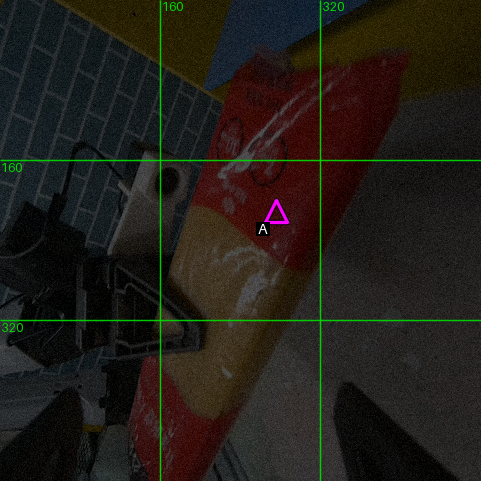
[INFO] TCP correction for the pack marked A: right: 0.030 meters and up: 0.042 meters
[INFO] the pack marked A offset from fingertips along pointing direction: 0.046 meters
